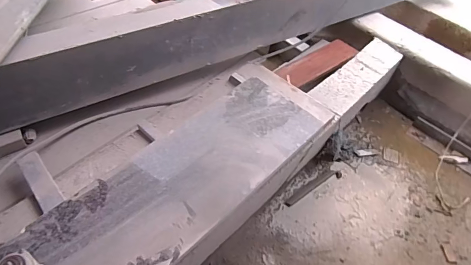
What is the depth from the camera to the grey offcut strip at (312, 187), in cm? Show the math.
Edge pixels: (284, 204), (340, 170)
Actual span across the line of sight ≈ 19.1 cm
Span in pixels = √((340 - 284)² + (204 - 170)²) = 66 px
Focal length ≈ 340 px
Depth = focal length × actual span / span in pixels = 340 × 19.1 / 66 = 98.4 cm
